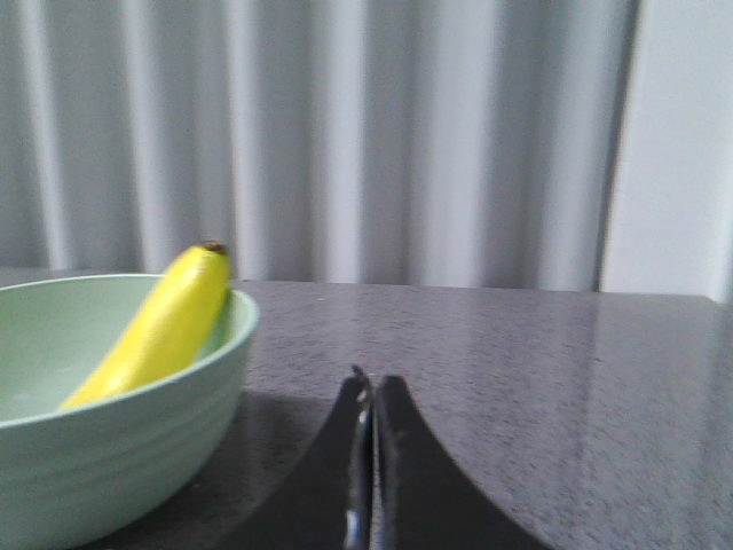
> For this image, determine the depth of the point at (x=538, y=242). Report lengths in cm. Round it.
Maybe 68 cm.
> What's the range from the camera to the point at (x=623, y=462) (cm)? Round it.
The point at (x=623, y=462) sits about 33 cm away.
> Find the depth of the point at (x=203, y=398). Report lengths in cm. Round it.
It's 24 cm away.
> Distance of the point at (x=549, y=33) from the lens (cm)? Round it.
Maybe 62 cm.
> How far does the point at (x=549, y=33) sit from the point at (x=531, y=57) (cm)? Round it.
Close to 3 cm.
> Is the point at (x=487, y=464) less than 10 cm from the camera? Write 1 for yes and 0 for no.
0
